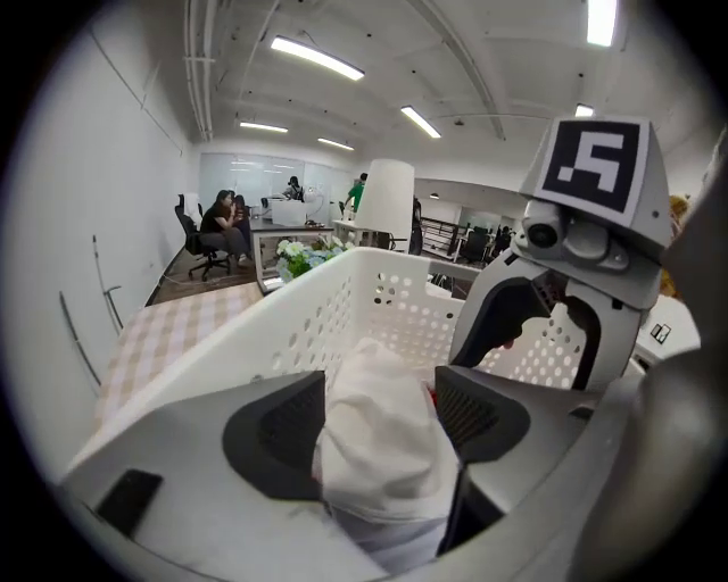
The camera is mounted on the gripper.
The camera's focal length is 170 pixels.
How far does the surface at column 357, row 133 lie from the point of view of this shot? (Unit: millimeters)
Approximately 4250 mm
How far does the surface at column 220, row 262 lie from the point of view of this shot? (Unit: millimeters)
Approximately 2035 mm
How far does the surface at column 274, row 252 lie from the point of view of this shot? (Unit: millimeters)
Approximately 2845 mm
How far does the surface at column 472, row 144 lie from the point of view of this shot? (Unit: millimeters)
Approximately 3060 mm
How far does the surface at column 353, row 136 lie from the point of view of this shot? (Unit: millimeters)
Approximately 4482 mm
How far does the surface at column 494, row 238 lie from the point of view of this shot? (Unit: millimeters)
Approximately 4219 mm
